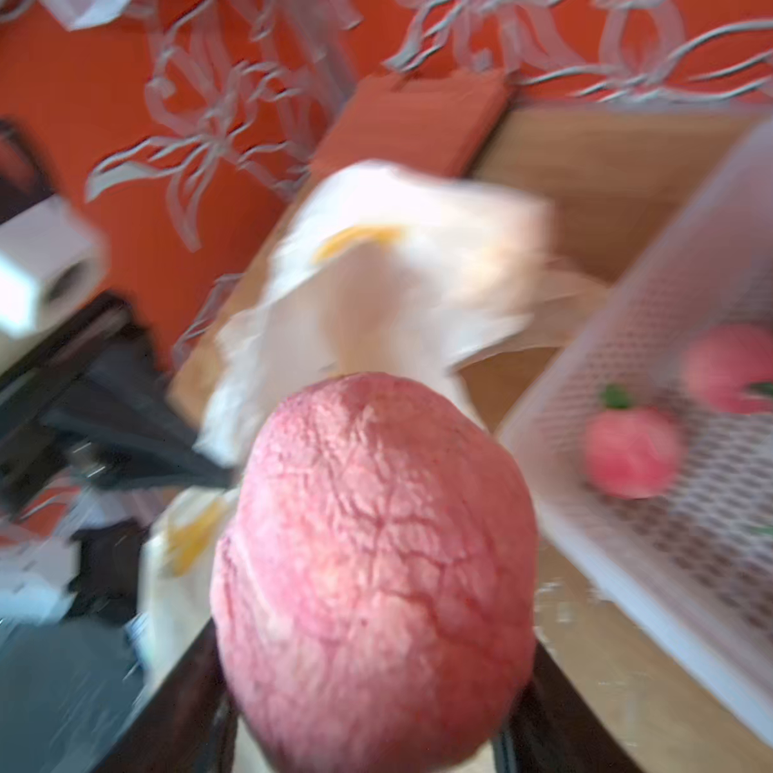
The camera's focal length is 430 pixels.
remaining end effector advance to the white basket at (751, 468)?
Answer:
20.3 centimeters
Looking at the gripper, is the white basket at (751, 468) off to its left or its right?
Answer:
right
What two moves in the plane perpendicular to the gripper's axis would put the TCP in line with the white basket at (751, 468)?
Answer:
28.8 centimeters right, then 11.5 centimeters down
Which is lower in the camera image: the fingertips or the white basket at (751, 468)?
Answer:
the fingertips
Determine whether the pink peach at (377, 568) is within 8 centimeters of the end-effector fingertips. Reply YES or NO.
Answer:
YES
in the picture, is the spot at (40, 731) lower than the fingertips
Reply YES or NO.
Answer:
YES
